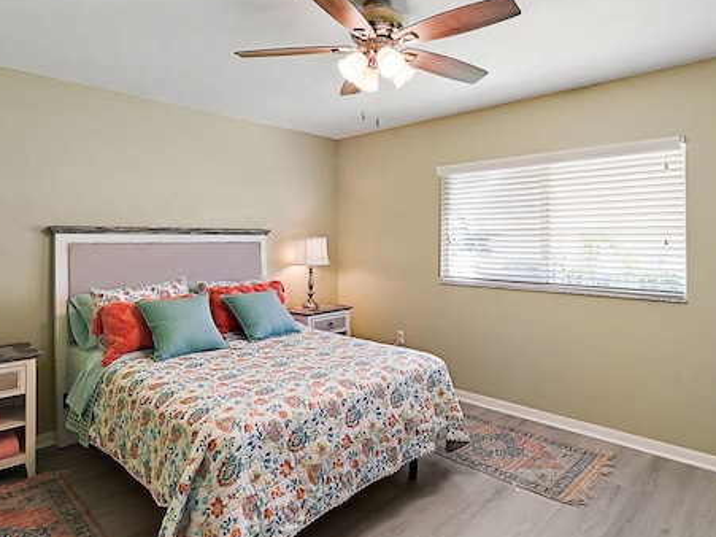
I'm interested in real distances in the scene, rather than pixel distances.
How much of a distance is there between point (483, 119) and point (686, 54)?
1.48 metres

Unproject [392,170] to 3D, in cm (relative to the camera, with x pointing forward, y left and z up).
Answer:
(455, -35, 95)

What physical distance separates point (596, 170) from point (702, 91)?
0.75m

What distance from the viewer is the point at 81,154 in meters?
3.39

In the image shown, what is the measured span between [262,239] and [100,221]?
134cm

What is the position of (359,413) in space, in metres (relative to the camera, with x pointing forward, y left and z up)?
(2.35, -0.01, -0.71)

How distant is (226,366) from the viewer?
8.73 ft

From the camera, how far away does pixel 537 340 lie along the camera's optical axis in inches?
141

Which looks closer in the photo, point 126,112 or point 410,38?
point 410,38

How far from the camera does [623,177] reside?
122 inches

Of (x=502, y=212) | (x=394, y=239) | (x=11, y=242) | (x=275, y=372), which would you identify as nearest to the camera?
(x=275, y=372)

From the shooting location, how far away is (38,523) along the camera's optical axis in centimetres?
243

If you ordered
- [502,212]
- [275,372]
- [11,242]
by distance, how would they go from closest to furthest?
[275,372]
[11,242]
[502,212]

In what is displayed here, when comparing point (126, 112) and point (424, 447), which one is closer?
point (424, 447)

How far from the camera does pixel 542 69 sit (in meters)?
2.90

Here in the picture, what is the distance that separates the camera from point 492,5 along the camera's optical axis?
1.65m

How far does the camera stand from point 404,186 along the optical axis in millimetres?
4468

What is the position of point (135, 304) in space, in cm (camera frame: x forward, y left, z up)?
(304, 138, -22)

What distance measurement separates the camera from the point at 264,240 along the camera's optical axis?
14.5 ft

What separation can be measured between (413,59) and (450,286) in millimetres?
2324

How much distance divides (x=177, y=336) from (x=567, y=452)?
8.41 ft

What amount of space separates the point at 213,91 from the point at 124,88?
24.1 inches

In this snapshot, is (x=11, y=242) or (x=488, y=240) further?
(x=488, y=240)
